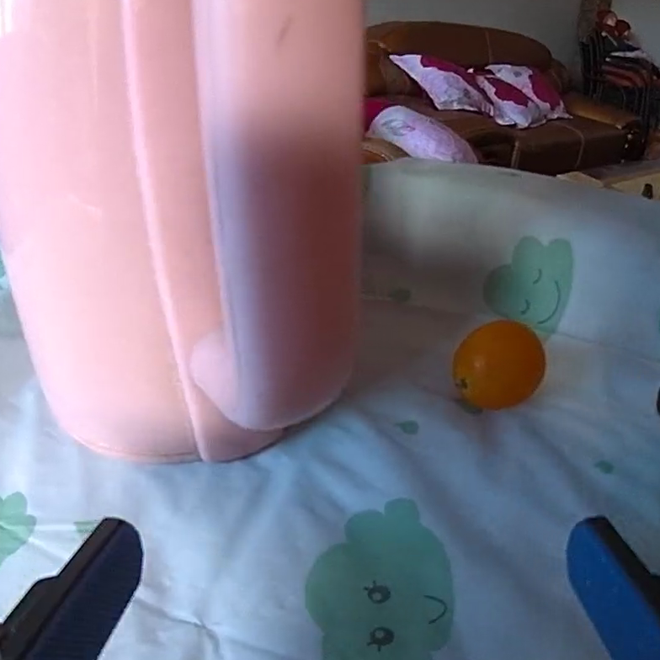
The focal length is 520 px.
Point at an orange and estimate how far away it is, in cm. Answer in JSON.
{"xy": [499, 363], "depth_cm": 19.7}
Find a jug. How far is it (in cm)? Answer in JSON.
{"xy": [167, 138], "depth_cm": 11.0}
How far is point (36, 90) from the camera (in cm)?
10.1
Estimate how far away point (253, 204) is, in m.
0.081
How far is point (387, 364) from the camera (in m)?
0.231
